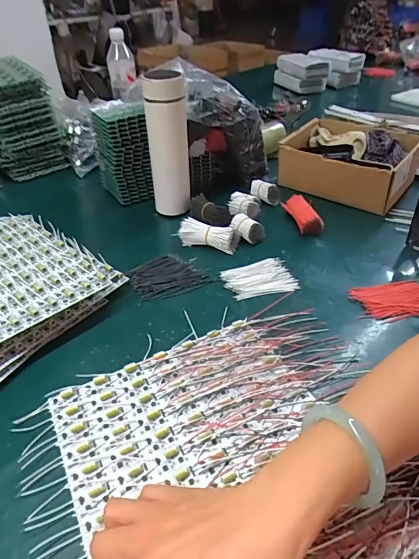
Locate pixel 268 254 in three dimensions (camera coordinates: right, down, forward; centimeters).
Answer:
(9.0, -3.8, 60.4)

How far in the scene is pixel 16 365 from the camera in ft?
1.448

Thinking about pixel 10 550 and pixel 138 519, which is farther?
pixel 10 550

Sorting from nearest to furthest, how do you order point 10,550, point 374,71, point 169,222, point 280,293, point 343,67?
point 10,550
point 280,293
point 169,222
point 343,67
point 374,71

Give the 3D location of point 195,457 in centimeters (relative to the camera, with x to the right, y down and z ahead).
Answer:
(-1.3, 16.1, 36.0)

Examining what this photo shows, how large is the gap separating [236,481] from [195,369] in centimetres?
12.5

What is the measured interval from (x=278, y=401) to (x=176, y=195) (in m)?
0.406

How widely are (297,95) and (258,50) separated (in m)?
1.398

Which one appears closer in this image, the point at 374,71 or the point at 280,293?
the point at 280,293

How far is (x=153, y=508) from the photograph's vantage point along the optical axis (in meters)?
0.268

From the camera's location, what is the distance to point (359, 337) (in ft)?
1.548

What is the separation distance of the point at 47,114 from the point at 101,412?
62.3 cm

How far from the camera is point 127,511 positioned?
272 millimetres

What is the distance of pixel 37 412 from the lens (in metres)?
0.400

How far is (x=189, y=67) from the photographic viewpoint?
0.643 m

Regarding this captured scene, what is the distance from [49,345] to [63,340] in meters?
0.016

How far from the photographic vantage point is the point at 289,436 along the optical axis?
1.208 ft

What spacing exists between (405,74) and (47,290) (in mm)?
1664

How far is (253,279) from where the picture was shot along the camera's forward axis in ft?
1.821

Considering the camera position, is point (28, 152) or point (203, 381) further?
point (28, 152)

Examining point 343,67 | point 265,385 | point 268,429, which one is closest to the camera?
point 268,429

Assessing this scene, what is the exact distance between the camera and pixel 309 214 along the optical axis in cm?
63.8

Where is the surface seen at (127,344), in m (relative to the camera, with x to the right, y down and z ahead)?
(-0.097, 0.078, 0.474)
